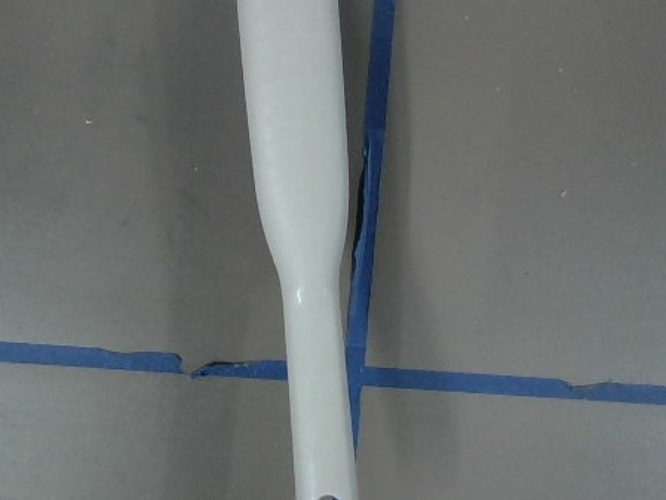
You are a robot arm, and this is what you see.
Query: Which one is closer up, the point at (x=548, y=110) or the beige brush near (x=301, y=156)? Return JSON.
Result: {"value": "beige brush near (x=301, y=156)"}
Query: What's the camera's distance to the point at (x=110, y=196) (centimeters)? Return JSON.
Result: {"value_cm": 31.9}
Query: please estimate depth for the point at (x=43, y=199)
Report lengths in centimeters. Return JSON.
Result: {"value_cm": 31.6}
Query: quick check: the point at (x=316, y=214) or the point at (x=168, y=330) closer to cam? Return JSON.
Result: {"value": "point at (x=316, y=214)"}
